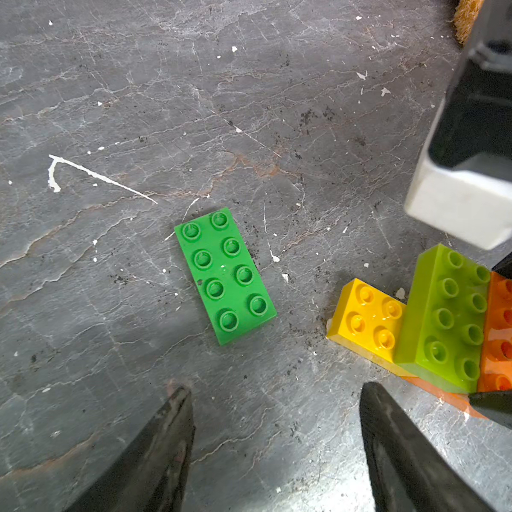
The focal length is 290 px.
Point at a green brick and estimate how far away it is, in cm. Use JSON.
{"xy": [226, 274], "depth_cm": 15.0}
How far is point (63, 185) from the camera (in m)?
0.17
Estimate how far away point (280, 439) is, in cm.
14.5
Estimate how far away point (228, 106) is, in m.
0.21
